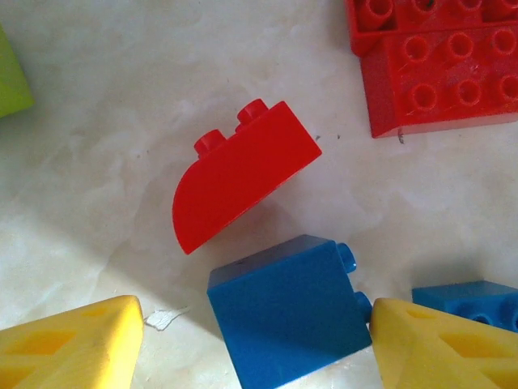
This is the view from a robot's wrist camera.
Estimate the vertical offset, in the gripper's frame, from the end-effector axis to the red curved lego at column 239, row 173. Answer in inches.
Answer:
Move 1.5 inches up.
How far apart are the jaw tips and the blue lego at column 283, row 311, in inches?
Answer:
0.4 inches away.
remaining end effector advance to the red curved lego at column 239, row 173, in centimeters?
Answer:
About 1.2 centimeters.
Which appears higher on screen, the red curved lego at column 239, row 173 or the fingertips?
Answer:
In the image, the red curved lego at column 239, row 173 appears higher than the fingertips.
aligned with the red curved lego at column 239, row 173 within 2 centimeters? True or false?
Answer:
false
